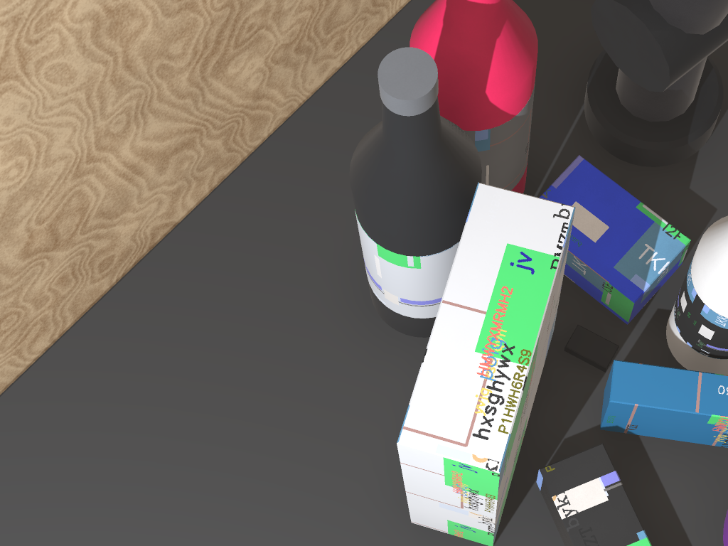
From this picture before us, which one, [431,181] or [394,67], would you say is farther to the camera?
[431,181]

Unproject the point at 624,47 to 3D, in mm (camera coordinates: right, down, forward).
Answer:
(165, -143, 900)

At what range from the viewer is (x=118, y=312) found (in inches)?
39.25

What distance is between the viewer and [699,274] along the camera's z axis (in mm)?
833

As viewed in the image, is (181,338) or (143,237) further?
(143,237)

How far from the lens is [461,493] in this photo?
0.797 m

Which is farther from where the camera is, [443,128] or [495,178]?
[495,178]

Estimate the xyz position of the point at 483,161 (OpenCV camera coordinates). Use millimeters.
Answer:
(76, -71, 903)

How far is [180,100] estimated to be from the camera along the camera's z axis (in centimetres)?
120.9

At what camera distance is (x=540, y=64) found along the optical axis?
1045 millimetres

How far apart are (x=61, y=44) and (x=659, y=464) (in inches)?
20.08

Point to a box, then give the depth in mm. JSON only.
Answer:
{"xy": [615, 241], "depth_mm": 943}

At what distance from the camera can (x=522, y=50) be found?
82.0 centimetres

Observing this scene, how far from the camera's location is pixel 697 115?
0.983m

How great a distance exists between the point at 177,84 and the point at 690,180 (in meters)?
0.437

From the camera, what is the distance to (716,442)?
0.926 meters

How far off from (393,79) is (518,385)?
0.171 meters

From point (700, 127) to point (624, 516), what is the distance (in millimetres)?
278
